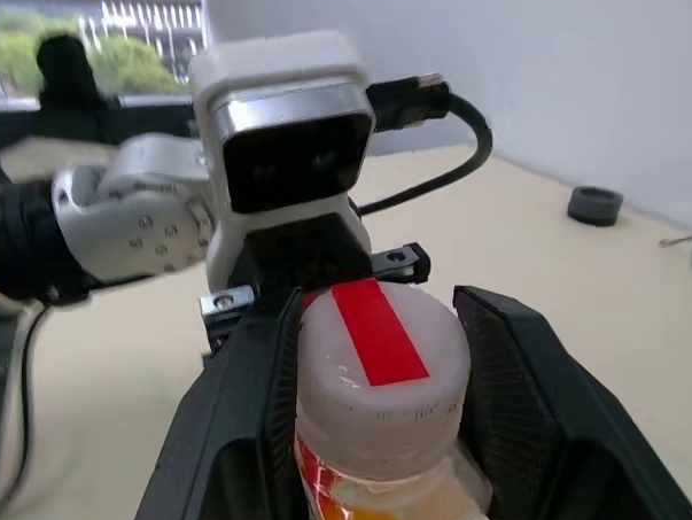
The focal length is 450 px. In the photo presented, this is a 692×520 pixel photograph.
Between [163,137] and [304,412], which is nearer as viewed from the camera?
[304,412]

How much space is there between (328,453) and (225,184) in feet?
0.244

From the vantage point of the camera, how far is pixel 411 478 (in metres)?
0.096

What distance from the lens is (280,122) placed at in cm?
10.9

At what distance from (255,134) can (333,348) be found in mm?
55

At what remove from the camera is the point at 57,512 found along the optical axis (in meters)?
0.234

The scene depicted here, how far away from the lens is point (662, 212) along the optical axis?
2.017ft

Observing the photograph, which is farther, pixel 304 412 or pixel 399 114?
pixel 399 114

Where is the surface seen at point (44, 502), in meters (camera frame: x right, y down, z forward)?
(-0.164, 0.131, 0.239)

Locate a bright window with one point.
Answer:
[98,35]

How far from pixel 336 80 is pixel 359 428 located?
0.084 meters

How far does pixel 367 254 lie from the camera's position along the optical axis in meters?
0.157

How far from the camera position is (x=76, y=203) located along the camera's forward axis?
0.662ft

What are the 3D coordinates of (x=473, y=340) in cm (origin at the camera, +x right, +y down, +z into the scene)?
(2.6, 1.7, 9.4)

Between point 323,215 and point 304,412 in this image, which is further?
point 323,215

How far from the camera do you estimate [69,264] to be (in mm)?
210

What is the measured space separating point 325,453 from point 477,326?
4.2cm

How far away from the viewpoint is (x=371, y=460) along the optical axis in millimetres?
91
